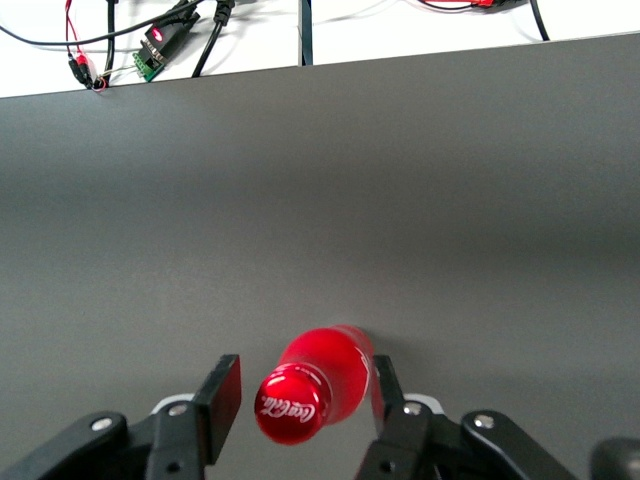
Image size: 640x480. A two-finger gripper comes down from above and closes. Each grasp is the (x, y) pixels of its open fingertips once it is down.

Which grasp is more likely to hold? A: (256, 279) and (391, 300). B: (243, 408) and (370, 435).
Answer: B

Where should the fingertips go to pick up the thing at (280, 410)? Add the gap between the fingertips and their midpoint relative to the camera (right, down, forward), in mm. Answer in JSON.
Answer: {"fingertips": [[252, 374], [369, 383]], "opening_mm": 53, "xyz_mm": [-7, 61, 170]}

